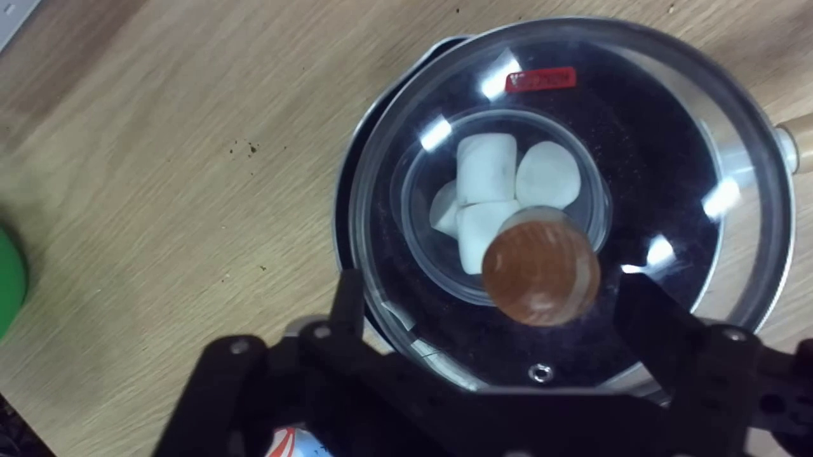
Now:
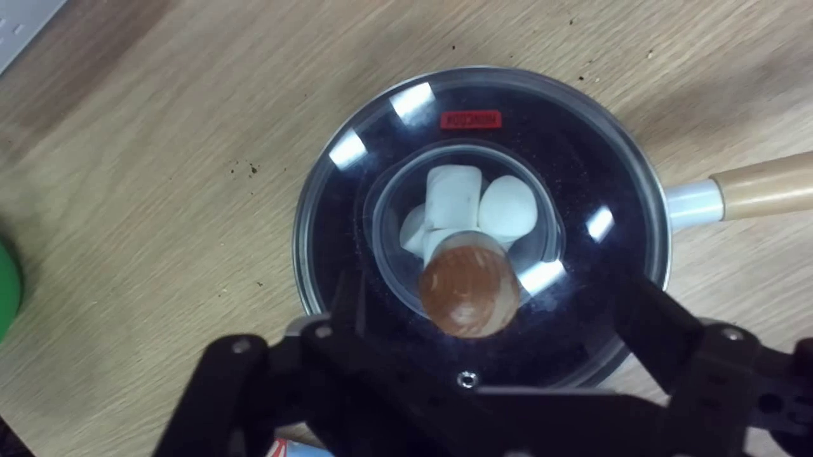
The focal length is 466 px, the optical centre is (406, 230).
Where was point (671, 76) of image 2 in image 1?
[694, 32]
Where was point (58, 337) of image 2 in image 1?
[65, 326]
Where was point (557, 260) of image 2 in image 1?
moved
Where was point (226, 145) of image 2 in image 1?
[224, 124]
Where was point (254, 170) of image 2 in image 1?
[253, 149]
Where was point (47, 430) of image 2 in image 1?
[58, 420]
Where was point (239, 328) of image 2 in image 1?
[244, 313]
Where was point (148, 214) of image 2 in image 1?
[148, 198]
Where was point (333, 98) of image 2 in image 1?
[332, 70]
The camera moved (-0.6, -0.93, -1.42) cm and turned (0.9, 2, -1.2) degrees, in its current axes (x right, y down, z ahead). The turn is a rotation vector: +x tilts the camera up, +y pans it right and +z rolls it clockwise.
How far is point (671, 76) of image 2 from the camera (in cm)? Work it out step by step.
In image 1: (694, 32)
Lens distortion: small
Corrected for the turn = (694, 32) rotated by (-0.9, -2, 1.2) degrees = (674, 50)
Disparity in y = 50 - 76 = -26 px
Pixels from centre = 50 - 230 = -180 px
Depth = (focal length * move down - pixels from centre * move ahead) / disparity = (466 * (-0.93) - (-180) * (-1.42)) / (-26) = (-433.38 - 255.6) / (-26) = -688.98 / (-26) = 26.5 cm
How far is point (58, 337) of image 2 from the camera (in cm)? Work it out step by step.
In image 1: (65, 326)
Lens distortion: small
Corrected for the turn = (65, 326) rotated by (-0.9, -2, 1.2) degrees = (36, 329)
Disparity in x = 36 - 58 = -22 px
Pixels from centre = 36 - 406 = -370 px
Depth = (focal length * move right - pixels from centre * move ahead) / disparity = (466 * (-0.6) - (-370) * (-1.42)) / (-22) = (-279.6 - 525.4) / (-22) = -805 / (-22) = 36.6 cm
